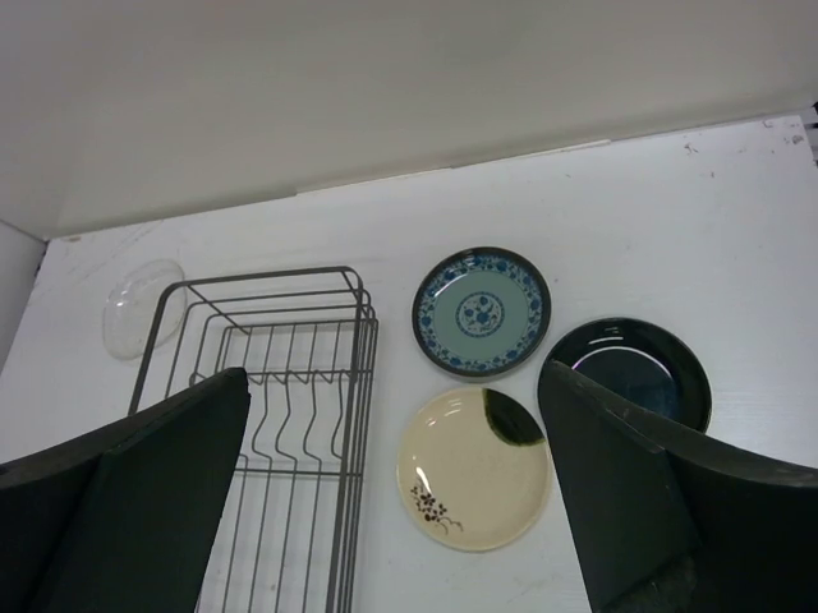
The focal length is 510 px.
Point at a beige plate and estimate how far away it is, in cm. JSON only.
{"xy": [473, 456], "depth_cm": 50.3}
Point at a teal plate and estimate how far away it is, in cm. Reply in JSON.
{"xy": [481, 309], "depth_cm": 56.1}
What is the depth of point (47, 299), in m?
0.805
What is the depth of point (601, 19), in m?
0.465
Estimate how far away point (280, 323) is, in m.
0.641
